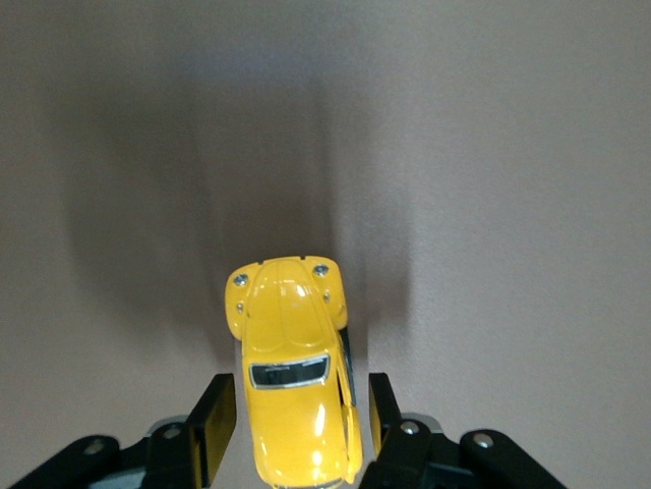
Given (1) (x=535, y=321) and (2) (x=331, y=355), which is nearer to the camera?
(2) (x=331, y=355)

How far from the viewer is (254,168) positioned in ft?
0.52

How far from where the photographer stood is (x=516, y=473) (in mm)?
93

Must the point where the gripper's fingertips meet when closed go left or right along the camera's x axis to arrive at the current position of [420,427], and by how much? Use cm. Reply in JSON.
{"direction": "right", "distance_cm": 3.8}

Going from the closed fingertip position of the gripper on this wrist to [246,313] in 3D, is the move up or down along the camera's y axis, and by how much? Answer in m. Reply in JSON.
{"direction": "up", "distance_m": 0.037}

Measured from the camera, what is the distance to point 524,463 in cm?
9.6

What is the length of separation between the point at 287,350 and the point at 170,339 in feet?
0.23

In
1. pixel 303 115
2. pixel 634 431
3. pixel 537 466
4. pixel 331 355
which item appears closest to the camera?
pixel 537 466

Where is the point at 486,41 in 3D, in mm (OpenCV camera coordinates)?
(62, -80, 152)

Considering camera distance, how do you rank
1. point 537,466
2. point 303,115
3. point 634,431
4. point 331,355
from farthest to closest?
point 634,431, point 303,115, point 331,355, point 537,466

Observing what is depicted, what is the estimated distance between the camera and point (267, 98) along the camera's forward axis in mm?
155

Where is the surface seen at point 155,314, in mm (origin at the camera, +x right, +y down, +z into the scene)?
(-74, 29, 169)

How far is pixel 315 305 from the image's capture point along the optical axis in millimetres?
134

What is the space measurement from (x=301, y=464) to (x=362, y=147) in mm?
119

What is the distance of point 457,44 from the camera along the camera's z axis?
152 mm

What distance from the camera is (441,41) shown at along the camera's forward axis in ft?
0.50

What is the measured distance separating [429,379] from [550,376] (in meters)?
0.06

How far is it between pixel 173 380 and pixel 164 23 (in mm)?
147

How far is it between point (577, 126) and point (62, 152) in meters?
0.21

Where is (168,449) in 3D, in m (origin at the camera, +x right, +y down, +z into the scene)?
(-0.043, 0.055, 0.105)

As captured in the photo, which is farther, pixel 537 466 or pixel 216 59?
pixel 216 59

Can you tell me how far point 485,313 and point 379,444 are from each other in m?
0.08

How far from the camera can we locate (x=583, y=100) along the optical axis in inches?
6.15

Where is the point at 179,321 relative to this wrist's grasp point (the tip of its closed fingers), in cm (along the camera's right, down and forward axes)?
(-5.3, -2.7, 0.5)

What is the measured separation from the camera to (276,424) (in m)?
0.13

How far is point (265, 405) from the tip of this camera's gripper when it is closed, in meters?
0.04

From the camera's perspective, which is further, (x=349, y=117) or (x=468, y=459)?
(x=349, y=117)
